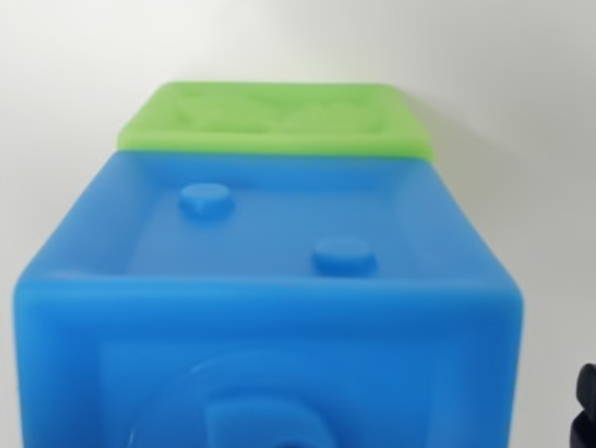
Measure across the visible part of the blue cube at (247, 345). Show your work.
Actual span ≈ 5.4 cm
Edges: (18, 345), (518, 345)
Apparent span = 518 − 18 = 500 px
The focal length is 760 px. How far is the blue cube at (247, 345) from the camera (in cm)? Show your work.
Distance = focal length × actual span ÷ apparent span = 760 × 5.4 ÷ 500 = 8.2 cm
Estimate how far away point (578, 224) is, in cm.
18.5
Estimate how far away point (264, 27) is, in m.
0.172
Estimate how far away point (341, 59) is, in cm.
17.4
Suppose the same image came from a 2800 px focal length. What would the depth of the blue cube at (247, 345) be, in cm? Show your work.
Distance = focal length × actual span ÷ apparent span = 2800 × 5.4 ÷ 500 = 30.2 cm
